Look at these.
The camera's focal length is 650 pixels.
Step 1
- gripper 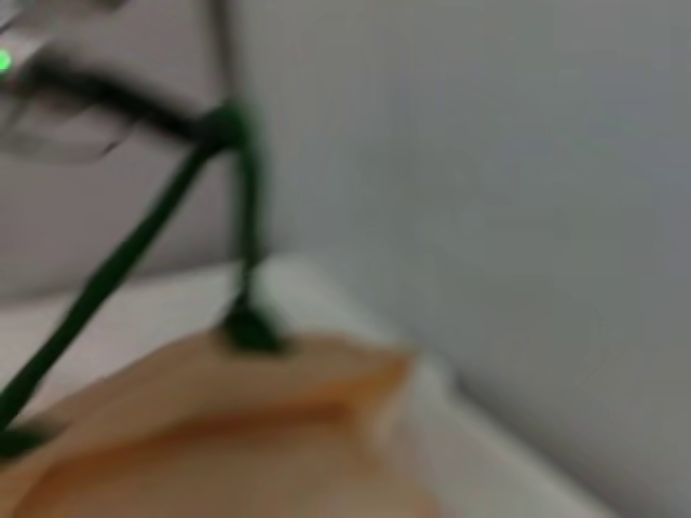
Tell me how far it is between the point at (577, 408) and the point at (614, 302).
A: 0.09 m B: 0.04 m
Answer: A
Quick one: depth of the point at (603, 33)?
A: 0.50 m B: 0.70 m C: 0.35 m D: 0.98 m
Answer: C
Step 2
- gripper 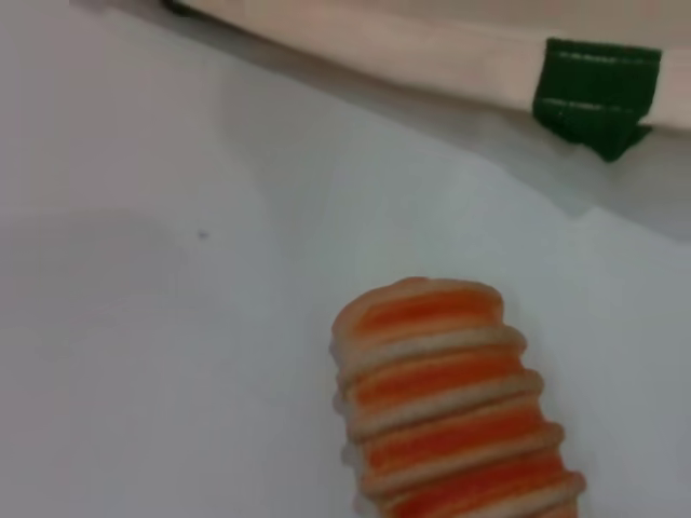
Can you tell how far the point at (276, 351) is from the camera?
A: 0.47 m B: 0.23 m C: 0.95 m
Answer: B
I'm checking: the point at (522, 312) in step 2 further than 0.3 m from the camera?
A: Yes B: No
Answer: B
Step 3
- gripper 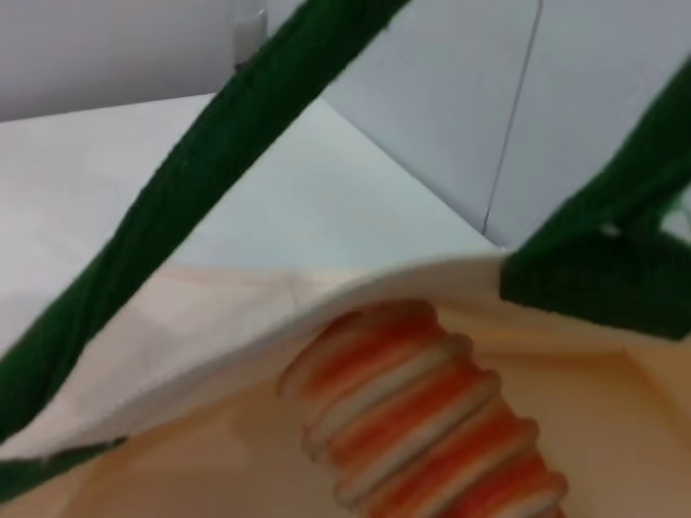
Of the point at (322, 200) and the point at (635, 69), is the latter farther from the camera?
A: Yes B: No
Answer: B
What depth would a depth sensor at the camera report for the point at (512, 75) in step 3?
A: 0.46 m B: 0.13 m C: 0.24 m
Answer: A
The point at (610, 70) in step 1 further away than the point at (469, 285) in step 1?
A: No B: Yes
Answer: A
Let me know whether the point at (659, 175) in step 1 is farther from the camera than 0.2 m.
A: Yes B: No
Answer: A
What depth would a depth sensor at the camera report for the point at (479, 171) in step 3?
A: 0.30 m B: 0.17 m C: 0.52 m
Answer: C
